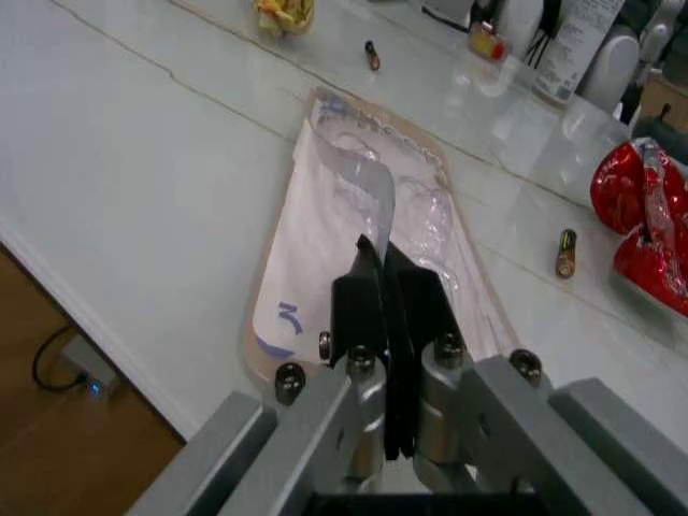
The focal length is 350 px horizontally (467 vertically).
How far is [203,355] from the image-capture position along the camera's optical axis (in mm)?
110

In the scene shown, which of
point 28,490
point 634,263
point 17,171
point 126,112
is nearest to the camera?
point 17,171

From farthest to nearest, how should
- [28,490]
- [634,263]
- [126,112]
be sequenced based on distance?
[28,490] > [634,263] > [126,112]

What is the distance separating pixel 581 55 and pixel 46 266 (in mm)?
608

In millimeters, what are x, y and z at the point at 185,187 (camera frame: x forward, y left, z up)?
(154, 69, 25)

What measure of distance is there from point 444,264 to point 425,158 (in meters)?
0.079

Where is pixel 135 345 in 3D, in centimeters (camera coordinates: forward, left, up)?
(10.6, 6.3, -1.9)

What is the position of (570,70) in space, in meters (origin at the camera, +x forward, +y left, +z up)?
(0.491, -0.325, 0.204)

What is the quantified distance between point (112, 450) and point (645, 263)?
0.961 m

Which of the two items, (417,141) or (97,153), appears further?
(417,141)

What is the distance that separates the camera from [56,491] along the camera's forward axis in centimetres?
70.8

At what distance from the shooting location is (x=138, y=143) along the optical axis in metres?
0.162

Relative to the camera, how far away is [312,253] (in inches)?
5.80

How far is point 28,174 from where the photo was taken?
0.131 meters

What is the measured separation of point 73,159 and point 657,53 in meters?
1.045

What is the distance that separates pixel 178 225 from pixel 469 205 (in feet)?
0.561

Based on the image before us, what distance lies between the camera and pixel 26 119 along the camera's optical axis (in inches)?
5.81

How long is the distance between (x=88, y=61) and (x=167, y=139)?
0.224ft

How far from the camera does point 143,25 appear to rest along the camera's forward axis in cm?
23.7

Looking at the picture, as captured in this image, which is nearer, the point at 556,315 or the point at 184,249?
the point at 184,249

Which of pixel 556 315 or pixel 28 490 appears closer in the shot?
pixel 556 315

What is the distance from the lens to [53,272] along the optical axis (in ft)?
0.366

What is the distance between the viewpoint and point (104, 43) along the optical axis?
207 millimetres
